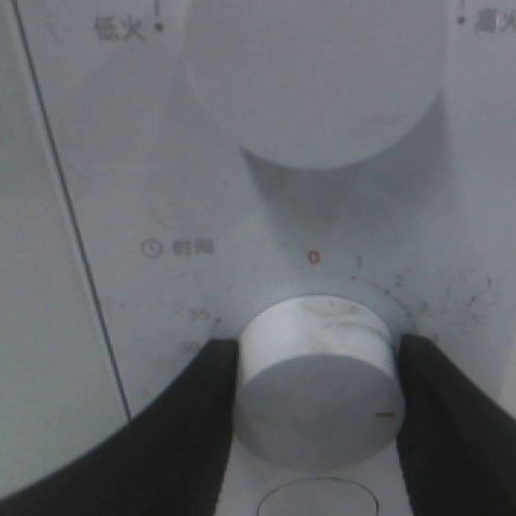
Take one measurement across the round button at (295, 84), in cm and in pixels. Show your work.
Real span ≈ 3.5 cm
Edge pixels: (191, 84), (440, 84)
Apparent span = 440 - 191 = 249 px
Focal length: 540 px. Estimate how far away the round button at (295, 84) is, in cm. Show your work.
Depth = focal length * real span / apparent span = 540 * 3.5 / 249 = 7.6 cm
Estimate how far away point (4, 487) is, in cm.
14.6
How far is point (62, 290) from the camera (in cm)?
11.2
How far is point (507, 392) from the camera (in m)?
0.256
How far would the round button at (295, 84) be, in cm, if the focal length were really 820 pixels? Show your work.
Depth = focal length * real span / apparent span = 820 * 3.5 / 249 = 11.5 cm
